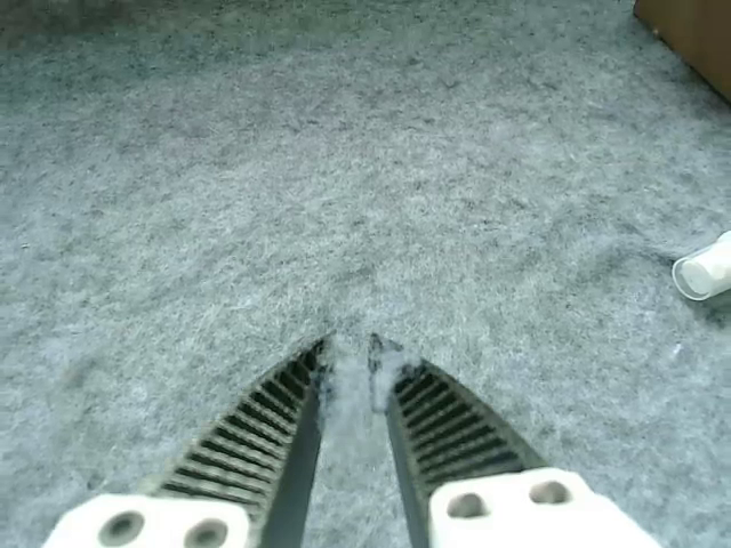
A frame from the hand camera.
Q: how about the surface at (x=512, y=235), is it farther than 0.1 metres from the camera
Return a boolean.
A: true
Q: how about the cardboard box at pixel (x=690, y=34), is it farther than 0.5 metres from the camera
Return a boolean.
A: false
Q: how about the surface at (x=211, y=27), is it farther than 0.49 metres from the camera
Return a boolean.
A: false
Q: how about the surface at (x=99, y=283), is it farther than 0.4 metres from the camera
Return a boolean.
A: false
Q: how about the surface at (x=540, y=31), is it farther than 0.1 metres from the camera
Return a boolean.
A: true
Q: how about the surface at (x=29, y=287), is it farther than 0.1 metres from the camera
Return a boolean.
A: true
Q: Straight-line distance, the surface at (x=363, y=45) to the cardboard box at pixel (x=690, y=34)?
A: 0.175 metres
Q: the surface at (x=363, y=45) further than 0.1 metres from cam
Return a boolean.
A: true
